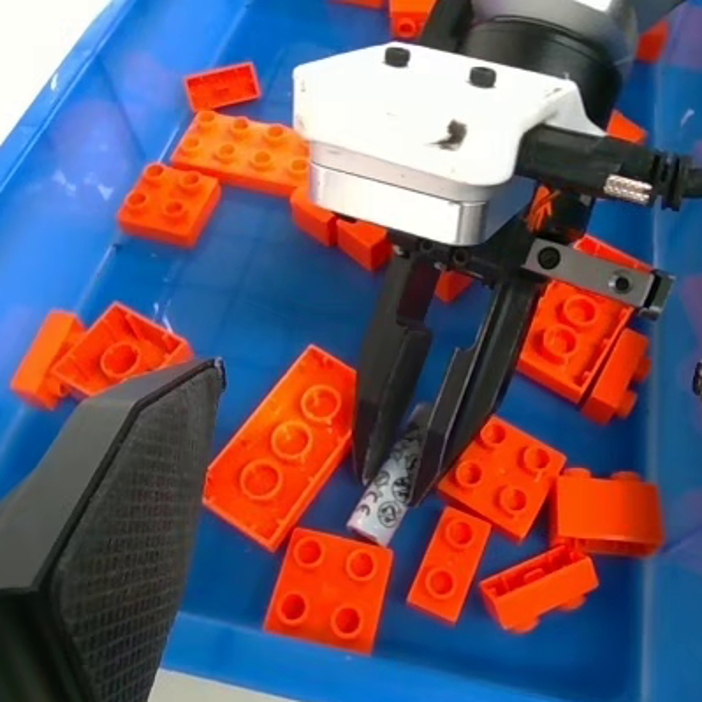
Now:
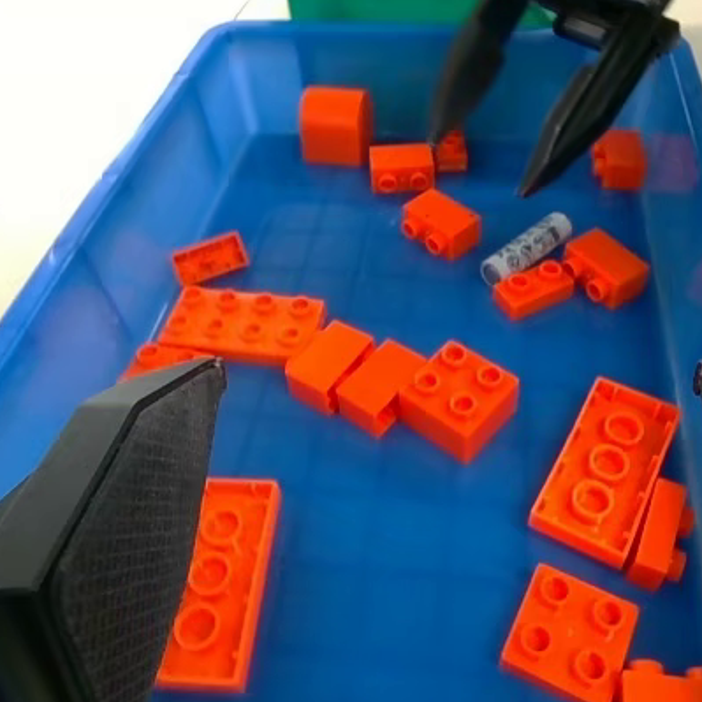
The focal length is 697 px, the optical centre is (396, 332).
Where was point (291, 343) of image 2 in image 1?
[299, 175]
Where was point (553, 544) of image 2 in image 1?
[518, 376]
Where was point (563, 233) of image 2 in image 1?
hidden
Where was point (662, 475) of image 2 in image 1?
[627, 326]
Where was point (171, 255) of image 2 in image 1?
[184, 79]
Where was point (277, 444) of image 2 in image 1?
[276, 266]
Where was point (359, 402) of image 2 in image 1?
[356, 234]
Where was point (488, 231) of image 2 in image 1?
hidden
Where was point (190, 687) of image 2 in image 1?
hidden
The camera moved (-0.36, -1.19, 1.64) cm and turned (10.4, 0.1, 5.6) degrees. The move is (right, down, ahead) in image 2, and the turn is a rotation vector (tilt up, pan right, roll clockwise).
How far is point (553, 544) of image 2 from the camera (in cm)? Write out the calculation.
Match in image 1: (518, 376)
Lens distortion: small
With the camera's turn undone = (518, 376) rotated by (-10.4, -0.1, -5.6) degrees = (530, 493)
Parallax in y = 493 − 544 = -51 px
Pixels from centre = 493 − 332 = 161 px
Depth = (focal length × move down − pixels from centre × move ahead) / parallax = (697 × (-1.19) − 161 × 1.64) / (-51) = (-829.43 − 264.04) / (-51) = -1093.47 / (-51) = 21.4 cm
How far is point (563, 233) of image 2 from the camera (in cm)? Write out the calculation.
Match in image 1: hidden, so can't triangulate
Depth by eye ≈ 29.1 cm
